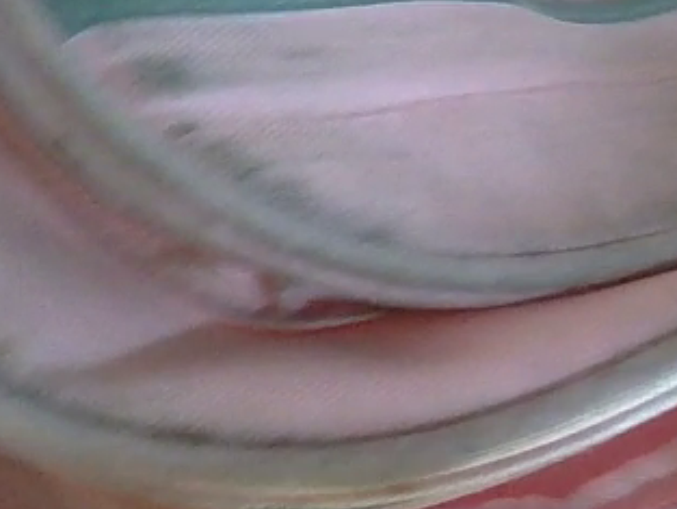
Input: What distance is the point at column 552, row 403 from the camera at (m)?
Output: 0.09 m
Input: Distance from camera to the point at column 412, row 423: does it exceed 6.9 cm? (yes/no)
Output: Yes
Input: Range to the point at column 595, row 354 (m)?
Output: 0.10 m
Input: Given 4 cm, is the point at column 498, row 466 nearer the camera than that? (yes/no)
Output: No
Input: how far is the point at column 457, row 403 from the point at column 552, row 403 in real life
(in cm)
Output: 1 cm
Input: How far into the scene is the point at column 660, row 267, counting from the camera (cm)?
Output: 11 cm
